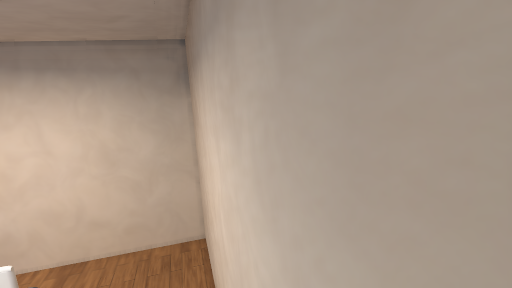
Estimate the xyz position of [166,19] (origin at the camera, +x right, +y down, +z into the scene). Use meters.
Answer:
(-0.802, -1.116, 2.494)

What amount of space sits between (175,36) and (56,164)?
2.073 meters

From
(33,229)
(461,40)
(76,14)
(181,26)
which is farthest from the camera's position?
(33,229)

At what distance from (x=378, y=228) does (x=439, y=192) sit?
0.081 metres

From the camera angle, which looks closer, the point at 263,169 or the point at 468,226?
the point at 468,226

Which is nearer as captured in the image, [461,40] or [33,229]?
[461,40]

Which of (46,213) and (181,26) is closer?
(181,26)

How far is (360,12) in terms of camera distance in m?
0.246

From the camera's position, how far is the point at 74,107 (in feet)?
10.684

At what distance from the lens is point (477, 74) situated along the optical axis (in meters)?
0.157

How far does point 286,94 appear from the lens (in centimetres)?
43.4

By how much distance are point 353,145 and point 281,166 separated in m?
0.225

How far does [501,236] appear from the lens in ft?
0.504

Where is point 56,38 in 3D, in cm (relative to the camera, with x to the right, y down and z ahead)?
(-211.9, -112.1, 295.7)

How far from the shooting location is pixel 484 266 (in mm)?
165

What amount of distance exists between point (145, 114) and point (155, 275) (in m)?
1.919

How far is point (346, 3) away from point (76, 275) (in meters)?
4.132

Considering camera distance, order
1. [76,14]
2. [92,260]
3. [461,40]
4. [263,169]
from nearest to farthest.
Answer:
[461,40] → [263,169] → [76,14] → [92,260]

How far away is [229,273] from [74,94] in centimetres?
291.7

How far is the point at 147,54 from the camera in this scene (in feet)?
11.047

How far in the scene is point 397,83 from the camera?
0.214 metres

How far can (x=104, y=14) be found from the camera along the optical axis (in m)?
2.214

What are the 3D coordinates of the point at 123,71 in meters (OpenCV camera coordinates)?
(-1.585, -0.867, 3.329)
